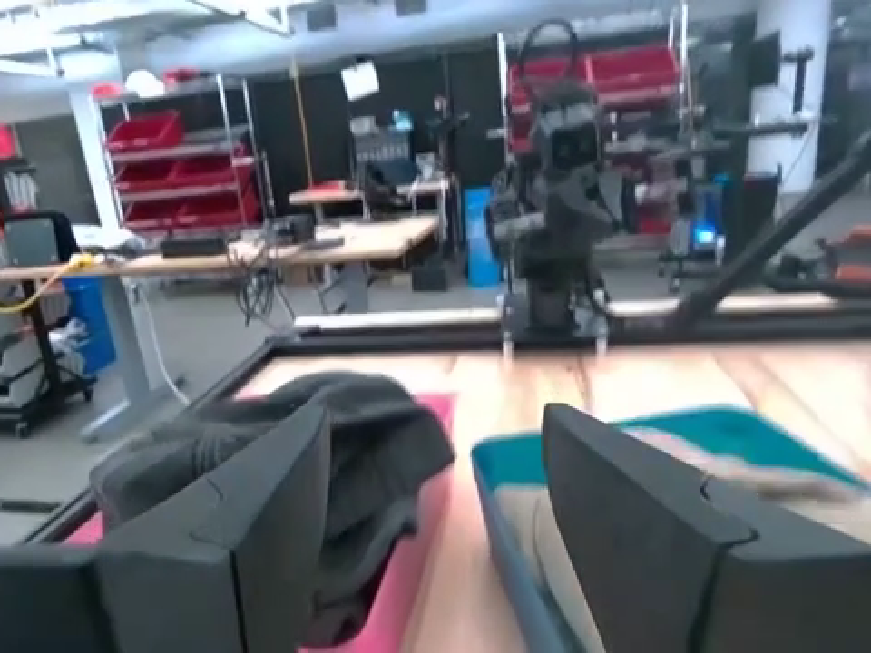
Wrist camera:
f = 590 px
State the gripper-frame displacement from the fingertips to the dark hat at x=385, y=458.
1. 1.1cm to the left; 10.7cm up; 16.3cm forward
2. 1.1cm to the left; 10.7cm down; 16.3cm forward
-> 2. 1.1cm to the left; 10.7cm down; 16.3cm forward
how far to the bin at x=499, y=476 from gripper tips in each direction
1. 6.1cm to the right; 15.9cm up; 22.4cm forward
2. 6.1cm to the left; 15.9cm up; 22.4cm forward
3. 6.1cm to the left; 15.9cm down; 22.4cm forward
4. 6.1cm to the right; 15.9cm down; 22.4cm forward
-> 4. 6.1cm to the right; 15.9cm down; 22.4cm forward
